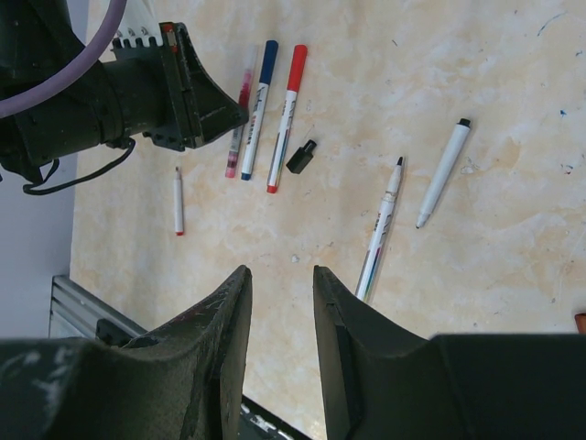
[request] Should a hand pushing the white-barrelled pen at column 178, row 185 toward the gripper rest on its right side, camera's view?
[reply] no
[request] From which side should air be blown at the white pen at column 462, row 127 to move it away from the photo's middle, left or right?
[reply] left
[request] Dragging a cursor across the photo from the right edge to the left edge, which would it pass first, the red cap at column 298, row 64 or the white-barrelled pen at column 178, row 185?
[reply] the red cap
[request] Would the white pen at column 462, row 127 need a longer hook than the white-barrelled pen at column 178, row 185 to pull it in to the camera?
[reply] no
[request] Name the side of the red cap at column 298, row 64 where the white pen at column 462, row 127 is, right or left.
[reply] right
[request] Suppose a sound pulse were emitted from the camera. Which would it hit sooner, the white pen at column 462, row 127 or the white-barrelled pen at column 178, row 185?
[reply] the white pen
